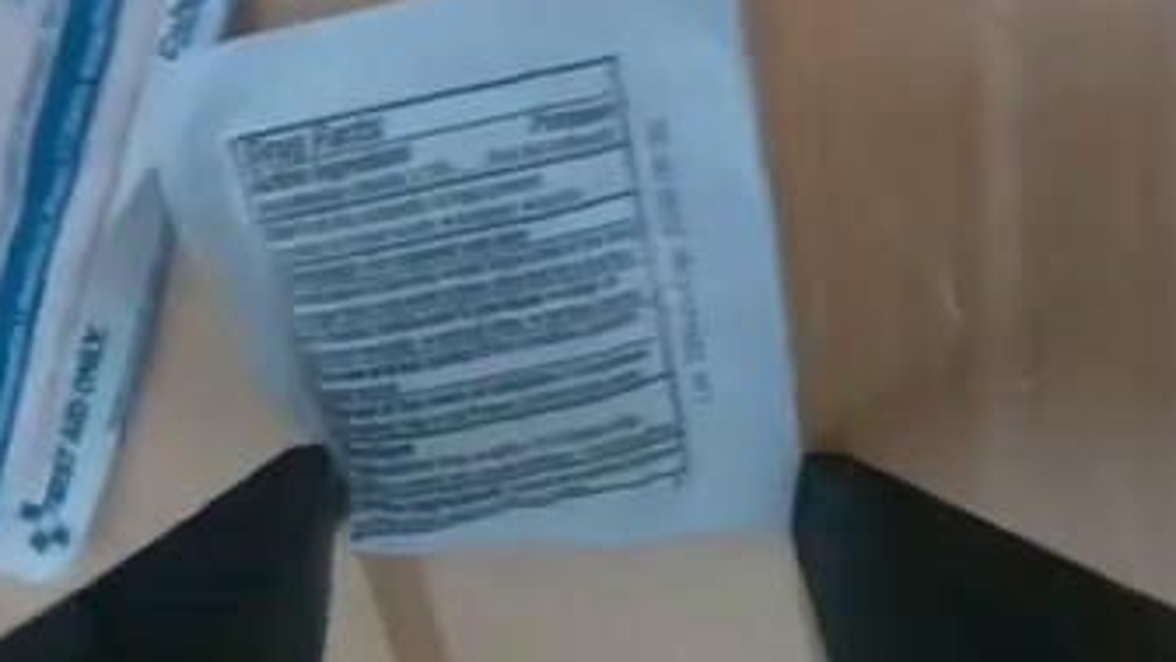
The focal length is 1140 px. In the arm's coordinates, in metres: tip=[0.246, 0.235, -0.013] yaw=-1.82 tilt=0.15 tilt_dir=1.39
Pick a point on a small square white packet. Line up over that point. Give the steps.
Small square white packet: pixel (498, 264)
Going straight down, the gripper lands at: (574, 492)
Offset right in the picture: about -0.006 m
Offset up in the picture: about 0.025 m
Picture right, in the arm's axes = (cos(yaw), sin(yaw)) = (cos(-1.82), sin(-1.82)) = (-0.247, -0.969)
Picture up, in the arm's axes = (-sin(yaw), cos(yaw)) = (0.969, -0.247)
Move = offset right * picture right + offset up * picture up = -0.006 * (-0.247, -0.969) + 0.025 * (0.969, -0.247) = (0.026, 0.000) m
New position = tip + move = (0.246, 0.235) + (0.026, 0.000) = (0.272, 0.235) m
Length of the move = sqrt(0.026^2 + 0.000^2) = 0.026 m
Already lined up (within 0.02 m)? 0.026 >= 0.02, so no
